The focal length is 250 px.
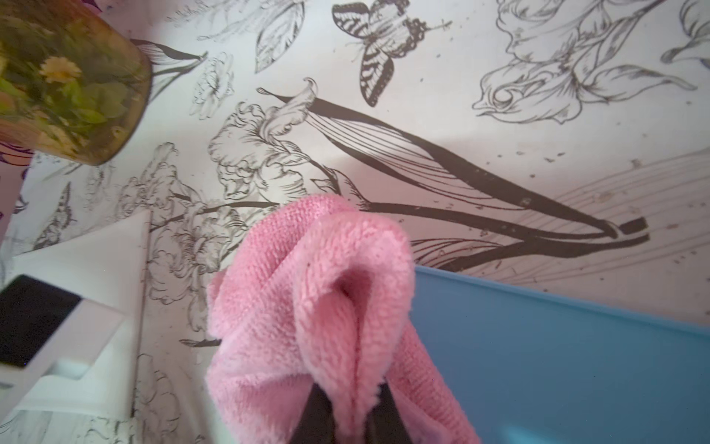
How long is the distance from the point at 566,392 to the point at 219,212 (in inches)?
8.92

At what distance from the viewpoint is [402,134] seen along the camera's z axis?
0.504ft

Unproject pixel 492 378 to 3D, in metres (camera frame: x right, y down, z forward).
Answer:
(0.065, 0.067, 0.112)

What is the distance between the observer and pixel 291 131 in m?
0.19

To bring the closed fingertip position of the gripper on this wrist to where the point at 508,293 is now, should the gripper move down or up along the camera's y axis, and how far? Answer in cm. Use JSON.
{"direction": "up", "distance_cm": 1.8}

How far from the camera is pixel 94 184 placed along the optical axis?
285mm

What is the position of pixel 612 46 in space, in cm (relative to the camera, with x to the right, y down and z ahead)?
(12.9, -7.8, 12.1)

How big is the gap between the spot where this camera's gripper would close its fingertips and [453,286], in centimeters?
6.4

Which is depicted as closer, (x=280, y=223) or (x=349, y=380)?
(x=349, y=380)

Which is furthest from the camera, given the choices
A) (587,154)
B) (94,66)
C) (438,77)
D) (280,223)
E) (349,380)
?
(94,66)

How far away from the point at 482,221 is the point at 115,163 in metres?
0.36

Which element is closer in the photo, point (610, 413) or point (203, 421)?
point (610, 413)

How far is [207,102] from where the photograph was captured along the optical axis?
236 mm

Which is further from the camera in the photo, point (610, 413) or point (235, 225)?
point (235, 225)

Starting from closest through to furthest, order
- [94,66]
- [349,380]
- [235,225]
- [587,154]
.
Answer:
[349,380], [587,154], [235,225], [94,66]

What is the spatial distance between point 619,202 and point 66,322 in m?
0.26

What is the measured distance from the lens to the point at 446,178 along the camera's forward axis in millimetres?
138

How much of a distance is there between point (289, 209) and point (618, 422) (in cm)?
14.7

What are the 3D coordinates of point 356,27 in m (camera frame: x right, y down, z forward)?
(0.006, -0.132, 0.185)

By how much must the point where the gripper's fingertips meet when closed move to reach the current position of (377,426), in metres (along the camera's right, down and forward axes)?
(0.006, -0.004, -0.035)

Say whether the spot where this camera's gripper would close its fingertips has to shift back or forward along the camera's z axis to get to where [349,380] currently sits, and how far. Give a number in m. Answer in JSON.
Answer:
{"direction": "back", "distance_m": 0.030}

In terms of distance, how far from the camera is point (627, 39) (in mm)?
120

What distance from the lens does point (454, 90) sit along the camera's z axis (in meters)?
0.15

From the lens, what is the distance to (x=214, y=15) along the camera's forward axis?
262 millimetres

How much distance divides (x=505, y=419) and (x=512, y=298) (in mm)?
48

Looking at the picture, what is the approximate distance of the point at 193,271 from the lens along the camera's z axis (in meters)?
0.20

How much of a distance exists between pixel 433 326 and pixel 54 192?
0.47 metres
